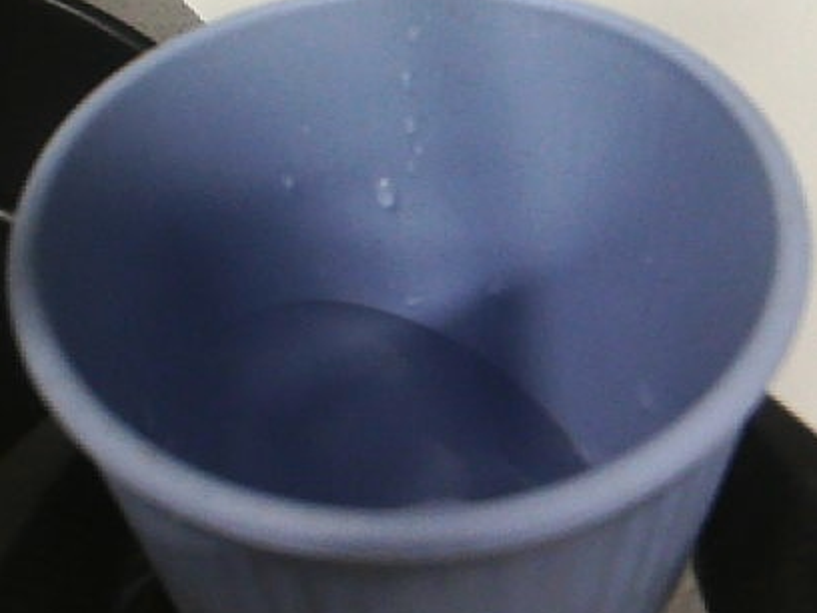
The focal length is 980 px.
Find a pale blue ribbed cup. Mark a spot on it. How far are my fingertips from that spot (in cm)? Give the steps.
Where the fingertips would meet: pixel (426, 453), depth ≈ 11.7 cm
Pale blue ribbed cup: pixel (507, 169), depth ≈ 13.9 cm
Forward = object depth − fingertip depth = 13.9 − 11.7 = 2.2 cm
Right of the fingertips ≈ 1.2 cm
Down from the fingertips ≈ -3.4 cm
Total distance = √(forward² + right² + down²) = √(2.2² + 1.2² + (-3.4)²) = 4.2 cm
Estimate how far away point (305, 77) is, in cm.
12.8
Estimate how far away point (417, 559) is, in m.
0.072
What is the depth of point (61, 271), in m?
0.102
